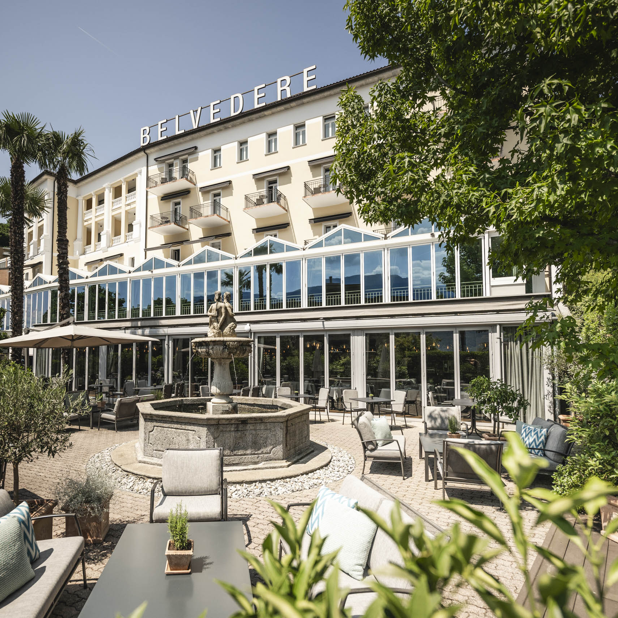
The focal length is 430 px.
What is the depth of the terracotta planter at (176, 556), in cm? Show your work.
Opposite edges: (170, 538), (170, 574)
Actual span ≈ 28.2 cm
Apparent span = 574 - 538 = 36 px
Distance from the camera = focal length × actual span / apparent span = 430 × 28.2 / 36 = 336.8 cm
